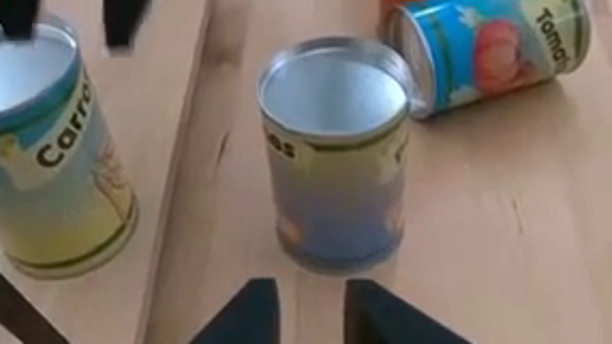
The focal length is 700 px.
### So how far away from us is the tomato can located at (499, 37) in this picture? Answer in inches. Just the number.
15.5

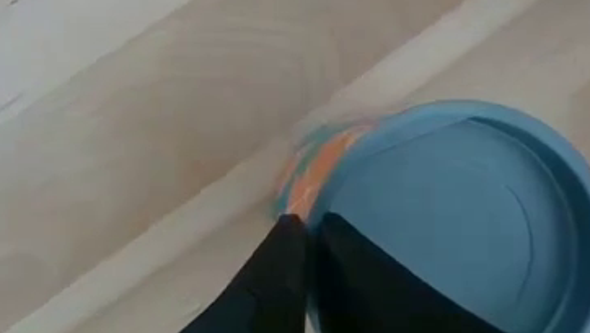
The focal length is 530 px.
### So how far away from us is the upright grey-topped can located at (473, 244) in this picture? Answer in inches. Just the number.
5.0

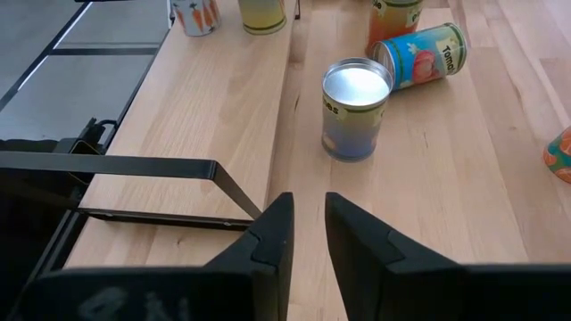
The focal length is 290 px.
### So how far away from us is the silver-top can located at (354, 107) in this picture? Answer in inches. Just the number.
10.6

